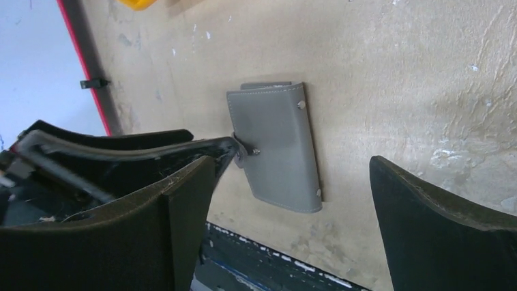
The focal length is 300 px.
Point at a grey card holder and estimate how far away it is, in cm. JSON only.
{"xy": [268, 106], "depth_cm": 23.0}
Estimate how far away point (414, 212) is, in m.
0.096
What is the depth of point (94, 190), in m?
0.175
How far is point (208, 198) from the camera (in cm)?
13.8
